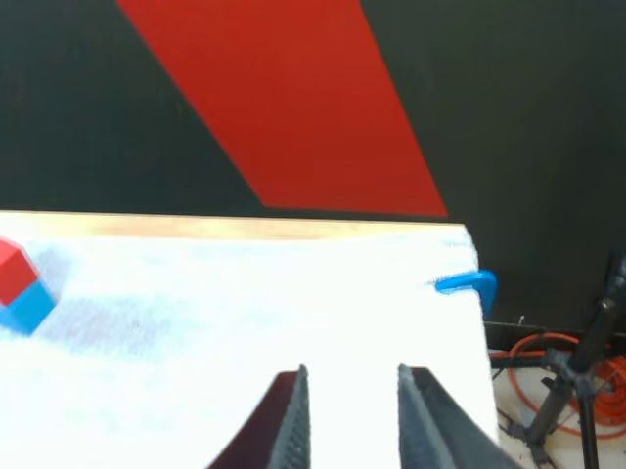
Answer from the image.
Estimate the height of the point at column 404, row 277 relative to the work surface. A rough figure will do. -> It's 0 centimeters up.
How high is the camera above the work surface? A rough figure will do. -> It's 46 centimeters up.
